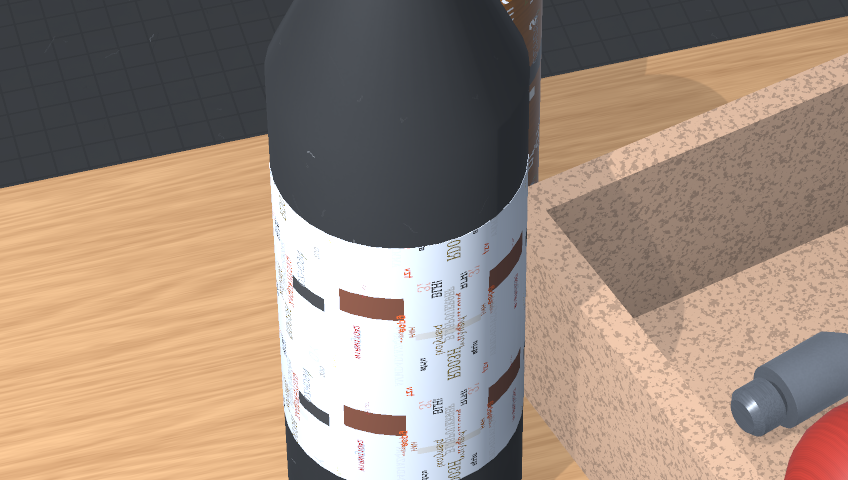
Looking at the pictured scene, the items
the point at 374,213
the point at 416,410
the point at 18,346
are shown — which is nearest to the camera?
the point at 374,213

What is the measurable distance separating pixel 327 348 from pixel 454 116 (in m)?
0.104

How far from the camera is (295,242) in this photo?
1.008m

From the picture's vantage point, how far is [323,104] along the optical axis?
0.962 meters

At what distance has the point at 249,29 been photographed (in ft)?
8.572

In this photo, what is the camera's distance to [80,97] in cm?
256.5

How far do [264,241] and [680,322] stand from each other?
148 mm

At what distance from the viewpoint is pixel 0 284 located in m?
1.183

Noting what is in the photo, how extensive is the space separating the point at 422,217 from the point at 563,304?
11.7cm

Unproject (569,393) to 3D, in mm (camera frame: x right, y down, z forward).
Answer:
(47, 49, 1109)

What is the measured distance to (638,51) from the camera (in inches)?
102.09

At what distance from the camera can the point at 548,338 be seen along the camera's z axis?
110.8cm

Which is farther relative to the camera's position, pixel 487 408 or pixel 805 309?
pixel 805 309

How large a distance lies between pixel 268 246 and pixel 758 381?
0.183 metres

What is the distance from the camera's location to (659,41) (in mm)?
2600

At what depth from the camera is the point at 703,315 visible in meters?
1.167

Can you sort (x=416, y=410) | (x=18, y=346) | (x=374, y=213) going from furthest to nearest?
(x=18, y=346), (x=416, y=410), (x=374, y=213)

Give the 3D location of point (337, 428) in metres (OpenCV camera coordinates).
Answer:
(-0.026, 0.058, 1.056)

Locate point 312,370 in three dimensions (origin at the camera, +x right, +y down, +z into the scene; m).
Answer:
(-0.034, 0.039, 1.045)

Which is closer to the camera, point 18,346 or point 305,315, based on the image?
point 305,315

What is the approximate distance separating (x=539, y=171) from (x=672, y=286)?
7.9cm

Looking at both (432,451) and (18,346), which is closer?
(432,451)

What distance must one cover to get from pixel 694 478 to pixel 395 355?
0.100m
